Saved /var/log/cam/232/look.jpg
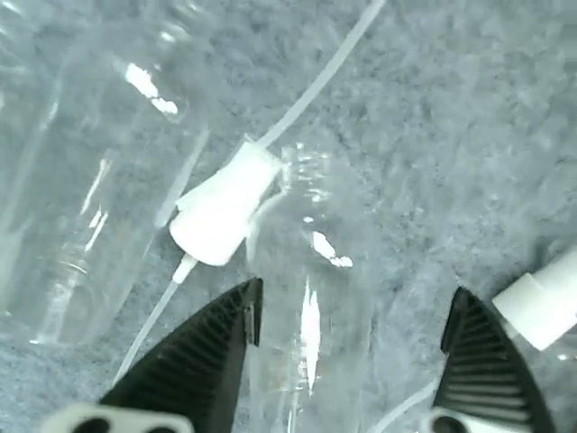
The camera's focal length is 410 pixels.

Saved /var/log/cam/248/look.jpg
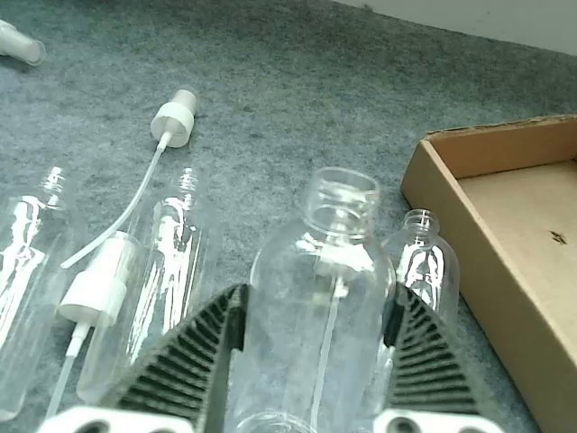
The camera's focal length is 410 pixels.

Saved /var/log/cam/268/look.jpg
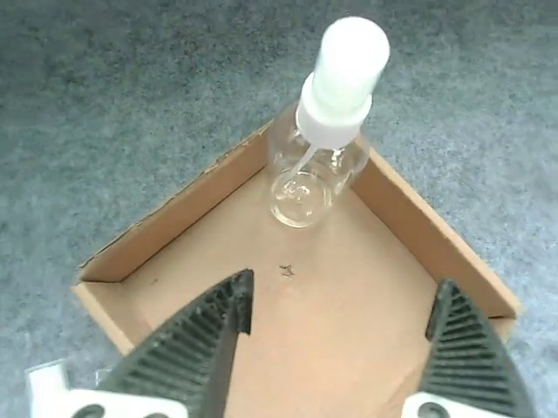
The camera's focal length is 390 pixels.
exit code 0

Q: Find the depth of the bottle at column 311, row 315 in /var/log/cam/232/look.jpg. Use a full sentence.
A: Looking through the camera, the bottle at column 311, row 315 in /var/log/cam/232/look.jpg is about 16.1 centimeters away.
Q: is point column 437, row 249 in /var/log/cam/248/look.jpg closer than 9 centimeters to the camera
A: no
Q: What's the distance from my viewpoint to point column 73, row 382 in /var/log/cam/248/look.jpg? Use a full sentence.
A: The image puts point column 73, row 382 in /var/log/cam/248/look.jpg at a depth of 16.8 centimeters.
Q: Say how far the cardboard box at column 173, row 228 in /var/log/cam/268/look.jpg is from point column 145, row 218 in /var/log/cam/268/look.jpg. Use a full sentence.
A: The direct distance between the cardboard box at column 173, row 228 in /var/log/cam/268/look.jpg and point column 145, row 218 in /var/log/cam/268/look.jpg works out to 2.6 centimeters.
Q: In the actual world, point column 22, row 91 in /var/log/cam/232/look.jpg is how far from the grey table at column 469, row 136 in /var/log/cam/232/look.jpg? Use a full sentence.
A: The straight-line distance between point column 22, row 91 in /var/log/cam/232/look.jpg and the grey table at column 469, row 136 in /var/log/cam/232/look.jpg is 14.7 centimeters.
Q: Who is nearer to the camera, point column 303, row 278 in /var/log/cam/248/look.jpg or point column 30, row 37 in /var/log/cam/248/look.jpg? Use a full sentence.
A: Looking at point column 303, row 278 in /var/log/cam/248/look.jpg and point column 30, row 37 in /var/log/cam/248/look.jpg, what sits nearer the lens is point column 303, row 278 in /var/log/cam/248/look.jpg.
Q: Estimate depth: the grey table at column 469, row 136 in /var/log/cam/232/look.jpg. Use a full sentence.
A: Along the camera's viewing axis, the grey table at column 469, row 136 in /var/log/cam/232/look.jpg is 13.6 centimeters out.
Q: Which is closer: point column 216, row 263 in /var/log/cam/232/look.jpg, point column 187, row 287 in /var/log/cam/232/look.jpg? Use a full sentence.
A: When point column 216, row 263 in /var/log/cam/232/look.jpg and point column 187, row 287 in /var/log/cam/232/look.jpg are compared by distance to the camera, the closer is point column 216, row 263 in /var/log/cam/232/look.jpg.
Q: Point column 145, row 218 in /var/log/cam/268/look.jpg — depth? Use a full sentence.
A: The scene depth at point column 145, row 218 in /var/log/cam/268/look.jpg is 19.1 centimeters.
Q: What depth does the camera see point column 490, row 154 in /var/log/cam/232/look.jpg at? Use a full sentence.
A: From the lens, point column 490, row 154 in /var/log/cam/232/look.jpg is about 13.8 centimeters away.
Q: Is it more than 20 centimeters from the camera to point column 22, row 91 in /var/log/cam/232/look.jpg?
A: no
